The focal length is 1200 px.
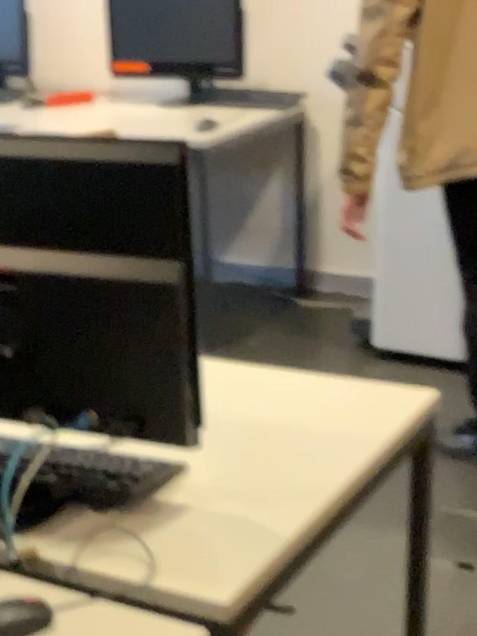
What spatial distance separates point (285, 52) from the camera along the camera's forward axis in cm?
466

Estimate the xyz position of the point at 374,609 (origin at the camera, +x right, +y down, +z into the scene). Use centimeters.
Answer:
(30, 64, 259)

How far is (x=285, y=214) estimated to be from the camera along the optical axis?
4873 mm

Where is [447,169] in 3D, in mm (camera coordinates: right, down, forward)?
(491, -346, 2929)

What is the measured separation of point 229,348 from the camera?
14.3 feet

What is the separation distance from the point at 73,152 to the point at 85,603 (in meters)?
0.53

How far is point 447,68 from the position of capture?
9.45 feet

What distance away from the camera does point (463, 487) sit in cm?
311

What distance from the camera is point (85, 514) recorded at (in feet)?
4.94

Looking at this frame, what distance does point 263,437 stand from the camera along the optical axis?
5.60 feet

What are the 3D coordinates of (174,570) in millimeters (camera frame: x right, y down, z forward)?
(-74, 291, 1365)

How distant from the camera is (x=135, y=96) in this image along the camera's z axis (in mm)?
4610

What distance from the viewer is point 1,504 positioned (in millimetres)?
1493
